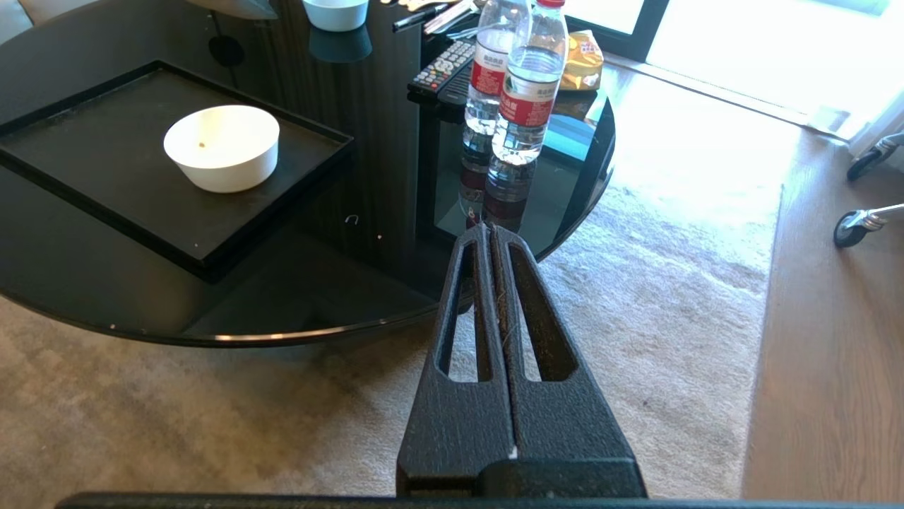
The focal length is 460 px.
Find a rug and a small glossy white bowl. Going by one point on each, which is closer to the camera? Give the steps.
Rug: at (133, 416), depth ≈ 77.3 cm
Small glossy white bowl: at (221, 143), depth ≈ 54.5 cm
Compare the depths: 54.5 < 77.3
Closer: small glossy white bowl
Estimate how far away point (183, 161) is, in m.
0.47
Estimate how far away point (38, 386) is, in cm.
79.2
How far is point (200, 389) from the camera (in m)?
0.81
